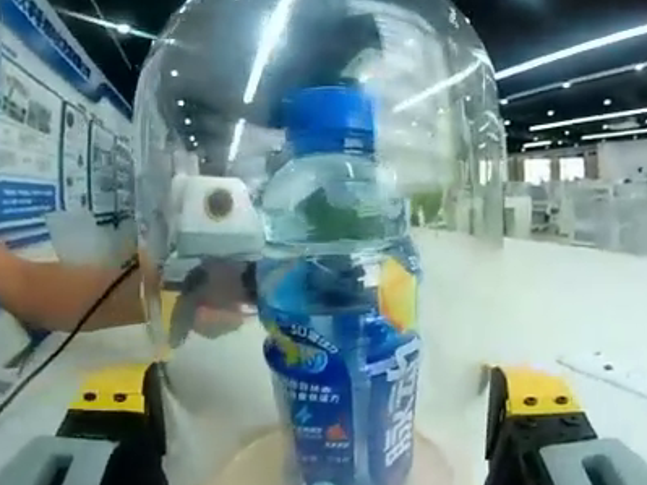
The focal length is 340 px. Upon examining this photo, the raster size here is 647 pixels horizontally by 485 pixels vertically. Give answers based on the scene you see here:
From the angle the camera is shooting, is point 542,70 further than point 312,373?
Yes

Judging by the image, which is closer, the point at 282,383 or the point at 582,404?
the point at 282,383

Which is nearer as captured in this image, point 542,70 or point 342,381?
point 342,381

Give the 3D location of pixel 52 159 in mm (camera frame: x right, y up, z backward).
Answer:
(-2273, 613, -2151)

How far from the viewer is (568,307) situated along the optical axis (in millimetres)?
428

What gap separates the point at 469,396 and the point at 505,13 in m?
3.71

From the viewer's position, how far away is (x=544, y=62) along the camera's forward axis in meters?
3.14

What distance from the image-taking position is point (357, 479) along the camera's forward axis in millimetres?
131

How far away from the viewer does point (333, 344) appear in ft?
0.39

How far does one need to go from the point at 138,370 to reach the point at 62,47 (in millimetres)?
3365

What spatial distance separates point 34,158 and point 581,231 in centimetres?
438.5

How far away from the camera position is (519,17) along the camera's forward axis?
2.52 meters

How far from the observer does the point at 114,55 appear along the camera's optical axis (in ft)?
10.54

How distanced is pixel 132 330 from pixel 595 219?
9.960 feet

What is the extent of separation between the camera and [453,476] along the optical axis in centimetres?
16.2

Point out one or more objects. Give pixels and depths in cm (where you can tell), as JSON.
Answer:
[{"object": "blue-capped Mizone bottle", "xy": [342, 334], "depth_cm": 11.7}, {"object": "clear dome cover", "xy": [321, 195]}]

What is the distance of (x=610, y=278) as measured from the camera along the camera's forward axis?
1.665 feet

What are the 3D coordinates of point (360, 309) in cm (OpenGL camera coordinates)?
(1.3, -2.3, -11.7)
